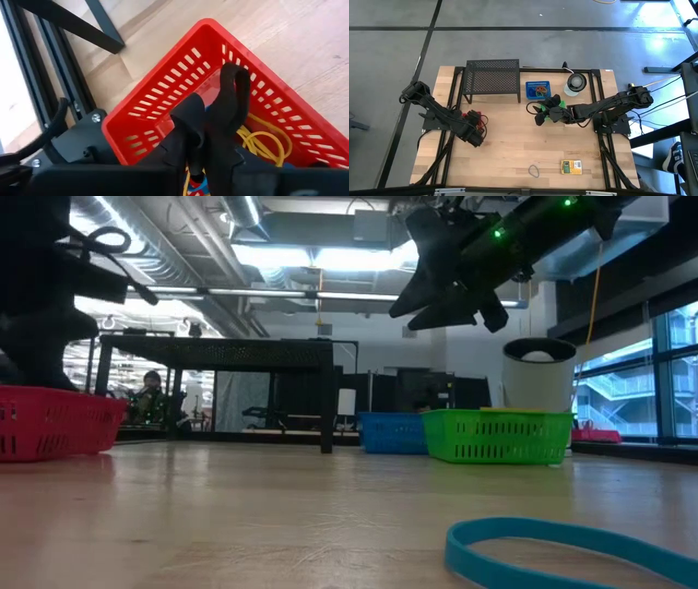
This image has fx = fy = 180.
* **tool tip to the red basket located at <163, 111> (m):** 0.065
